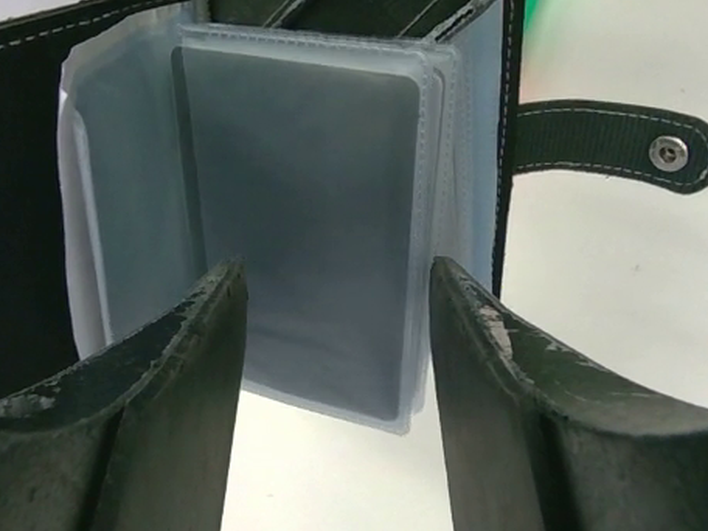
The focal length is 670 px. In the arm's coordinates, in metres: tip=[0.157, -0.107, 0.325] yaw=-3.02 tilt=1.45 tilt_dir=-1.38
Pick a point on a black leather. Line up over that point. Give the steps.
Black leather: pixel (578, 135)
Where the gripper would land: (335, 272)
Error right in the picture: about 0.051 m
Error up in the picture: about 0.043 m
Picture right, in the arm's axes = (cos(yaw), sin(yaw)) = (cos(-3.02), sin(-3.02)) = (-0.993, -0.121)
Picture up, in the arm's axes = (-sin(yaw), cos(yaw)) = (0.121, -0.993)
Move = error right * picture right + error up * picture up = 0.051 * (-0.993, -0.121) + 0.043 * (0.121, -0.993) = (-0.045, -0.049) m
Target = tip + move = (0.157, -0.107) + (-0.045, -0.049) = (0.112, -0.156) m
Distance to move = sqrt((-0.045)^2 + (-0.049)^2) = 0.067 m
Lined up before the move (within 0.02 m)? 0.067 >= 0.02, so no
